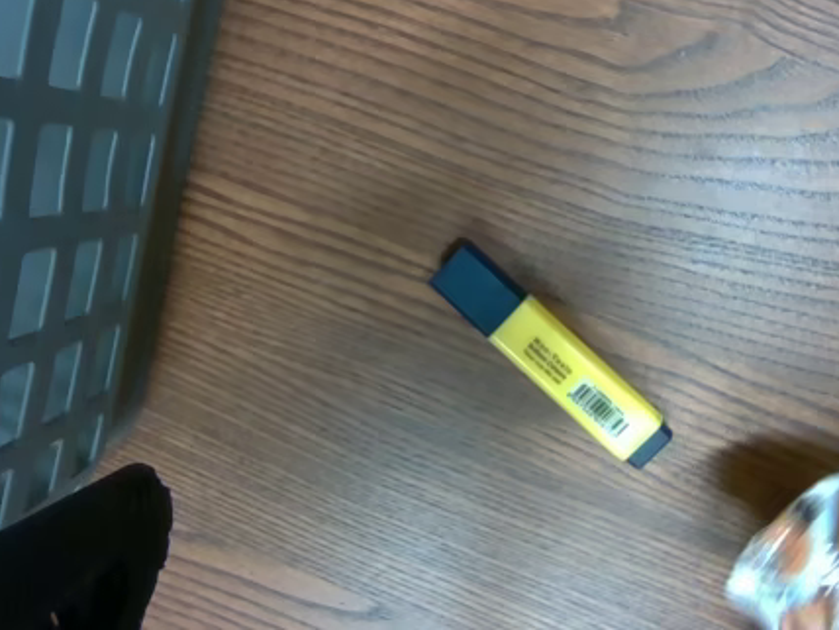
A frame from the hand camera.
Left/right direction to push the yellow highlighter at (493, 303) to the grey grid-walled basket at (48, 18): left.
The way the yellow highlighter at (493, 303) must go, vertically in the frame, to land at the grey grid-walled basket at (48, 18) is up.
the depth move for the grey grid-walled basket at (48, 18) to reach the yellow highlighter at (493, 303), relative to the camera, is farther
